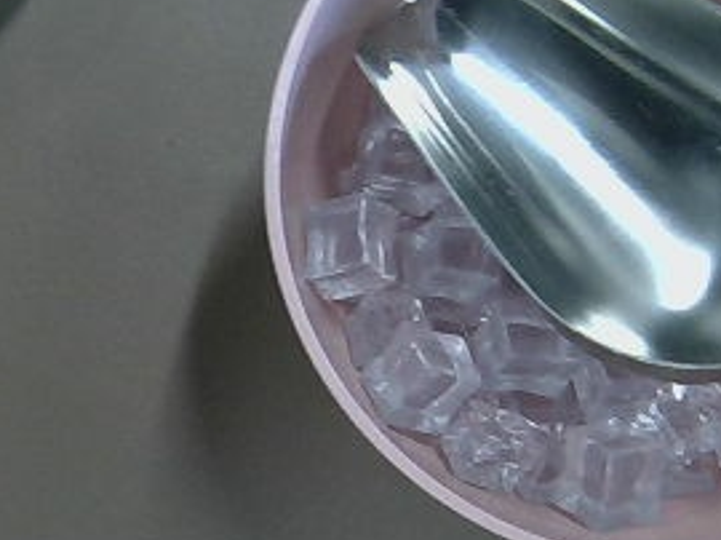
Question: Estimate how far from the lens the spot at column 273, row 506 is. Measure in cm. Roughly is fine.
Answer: Roughly 39 centimeters.

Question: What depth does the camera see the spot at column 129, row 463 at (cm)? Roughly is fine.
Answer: Roughly 39 centimeters.

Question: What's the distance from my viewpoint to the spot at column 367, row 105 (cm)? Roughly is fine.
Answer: Roughly 37 centimeters.

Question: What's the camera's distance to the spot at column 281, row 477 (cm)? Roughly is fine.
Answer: Roughly 40 centimeters.

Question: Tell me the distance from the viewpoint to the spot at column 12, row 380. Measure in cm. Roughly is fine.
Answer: Roughly 39 centimeters.

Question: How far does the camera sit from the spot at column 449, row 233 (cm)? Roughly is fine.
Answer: Roughly 36 centimeters.

